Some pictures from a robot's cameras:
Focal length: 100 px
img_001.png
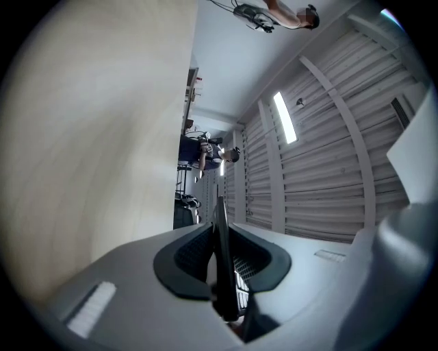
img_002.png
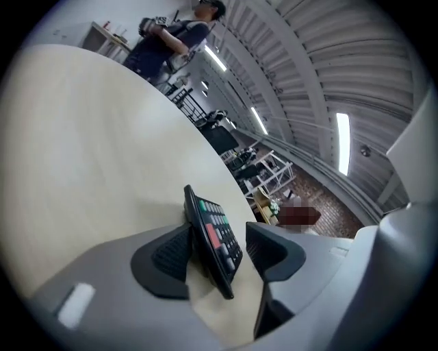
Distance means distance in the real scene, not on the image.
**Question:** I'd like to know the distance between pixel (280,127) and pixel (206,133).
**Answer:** 292 centimeters

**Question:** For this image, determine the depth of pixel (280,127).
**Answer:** 295 centimeters

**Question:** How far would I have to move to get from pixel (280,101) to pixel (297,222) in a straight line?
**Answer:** 363 centimeters

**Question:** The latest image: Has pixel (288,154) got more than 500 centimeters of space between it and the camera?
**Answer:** no

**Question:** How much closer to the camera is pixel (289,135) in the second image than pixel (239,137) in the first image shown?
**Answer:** 101 centimeters

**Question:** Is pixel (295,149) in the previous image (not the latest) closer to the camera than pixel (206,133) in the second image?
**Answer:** no

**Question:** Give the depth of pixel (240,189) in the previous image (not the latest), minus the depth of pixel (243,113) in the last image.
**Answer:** -119 centimeters

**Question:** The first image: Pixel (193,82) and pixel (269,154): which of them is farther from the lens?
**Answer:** pixel (269,154)

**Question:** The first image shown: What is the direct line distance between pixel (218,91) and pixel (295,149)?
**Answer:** 264 centimeters

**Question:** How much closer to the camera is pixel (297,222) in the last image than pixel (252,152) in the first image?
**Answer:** 327 centimeters

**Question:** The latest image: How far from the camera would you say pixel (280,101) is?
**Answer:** 245 centimeters

